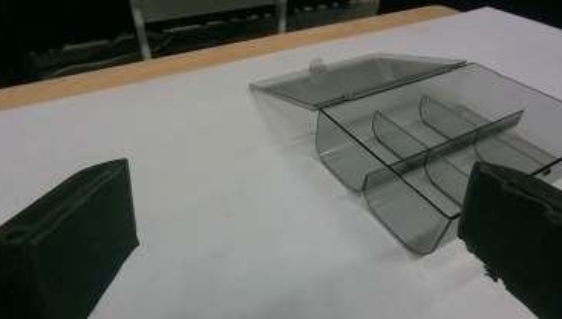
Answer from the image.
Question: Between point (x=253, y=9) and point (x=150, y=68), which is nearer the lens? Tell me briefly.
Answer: Looks like point (x=150, y=68).

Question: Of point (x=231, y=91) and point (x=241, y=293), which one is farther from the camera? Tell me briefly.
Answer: It's point (x=231, y=91).

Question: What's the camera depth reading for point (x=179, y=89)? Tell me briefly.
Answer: Roughly 0.357 m.

